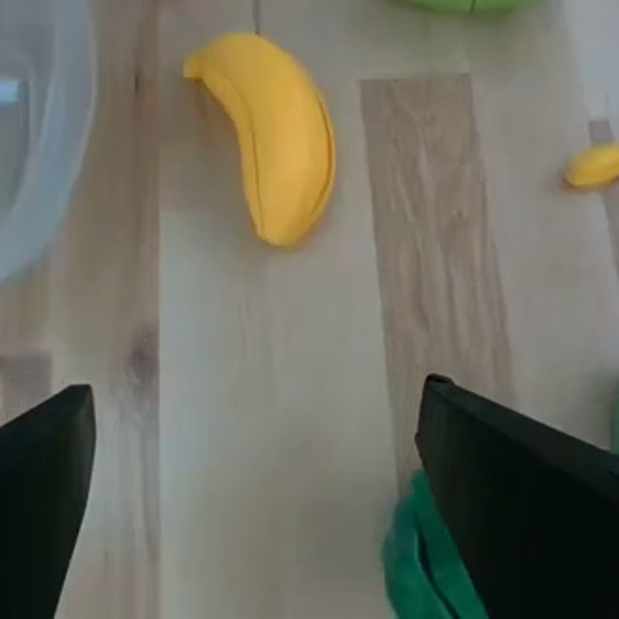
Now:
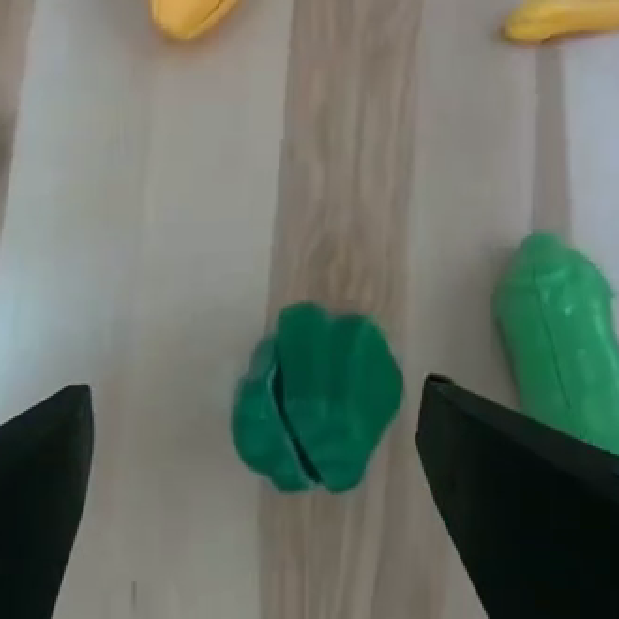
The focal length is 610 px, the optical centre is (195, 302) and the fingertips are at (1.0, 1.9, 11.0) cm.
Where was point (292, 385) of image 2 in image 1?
[436, 554]
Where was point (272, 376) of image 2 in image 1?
[417, 545]
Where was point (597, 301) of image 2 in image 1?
out of view
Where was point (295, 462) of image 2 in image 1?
out of view
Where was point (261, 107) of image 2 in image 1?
[359, 290]
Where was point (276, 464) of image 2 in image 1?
out of view
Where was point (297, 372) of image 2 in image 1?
[438, 539]
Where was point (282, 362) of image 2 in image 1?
[422, 531]
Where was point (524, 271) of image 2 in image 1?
out of view
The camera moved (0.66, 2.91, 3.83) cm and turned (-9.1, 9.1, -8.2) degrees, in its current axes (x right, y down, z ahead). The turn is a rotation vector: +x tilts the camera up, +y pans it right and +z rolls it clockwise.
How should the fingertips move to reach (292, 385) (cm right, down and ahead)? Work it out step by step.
In image 1: (436, 554)
Lens distortion: small
Without the rotation = (436, 554) rotated by (9.1, -9.1, 8.2) degrees = (293, 461)
Disparity in y = 461 - 385 = 76 px
Pixels from centre = 461 - 302 = 159 px
Depth = (focal length · move down - pixels from centre · move ahead) / disparity = (610 · 2.91 - 159 · 3.83) / 76 = (1775.1 - 608.97) / 76 = 1166.13 / 76 = 15.3 cm
Right of the camera = (x - centre x) · depth / focal length = (292 - 195) · 15.3 / 610 = 2.4 cm
Down from the camera = (y - centre y) · depth / focal length = (385 - 302) · 15.3 / 610 = 2.1 cm
Offset = (right, down, depth) - fingertips = (2.4, 2.1, 15.3) - (1.0, 1.9, 11.0) = (1.4, 0.2, 4.3) cm
Would the fingertips close on that exact spot? no
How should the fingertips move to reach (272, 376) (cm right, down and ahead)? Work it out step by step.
In image 1: (417, 545)
Lens distortion: small
Without the rotation = (417, 545) rotated by (9.1, -9.1, 8.2) degrees = (278, 451)
Disparity in y = 451 - 376 = 75 px
Pixels from centre = 451 - 302 = 149 px
Depth = (focal length · move down - pixels from centre · move ahead) / disparity = (610 · 2.91 - 149 · 3.83) / 75 = (1775.1 - 570.67) / 75 = 1204.43 / 75 = 16.1 cm
Right of the camera = (x - centre x) · depth / focal length = (272 - 195) · 16.1 / 610 = 2.0 cm
Down from the camera = (y - centre y) · depth / focal length = (376 - 302) · 16.1 / 610 = 2.0 cm
Offset = (right, down, depth) - fingertips = (2.0, 2.0, 16.1) - (1.0, 1.9, 11.0) = (1.0, 0.1, 5.1) cm
Would the fingertips close on that exact spot? no
